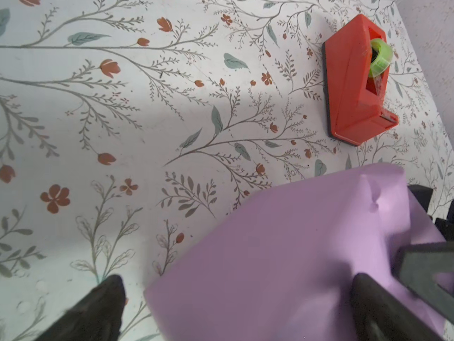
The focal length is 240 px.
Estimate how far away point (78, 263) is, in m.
0.16
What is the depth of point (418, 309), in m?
0.11
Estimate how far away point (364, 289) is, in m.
0.09
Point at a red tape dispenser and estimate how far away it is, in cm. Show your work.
Location: (359, 119)
Opposite edges: (352, 19), (365, 141)
Apparent span = sqrt((365 - 352)**2 + (141 - 19)**2) = 123 px
Real span ~ 15.8 cm
Distance from the camera = focal length * real span / apparent span = 240 * 15.8 / 123 = 30.8 cm
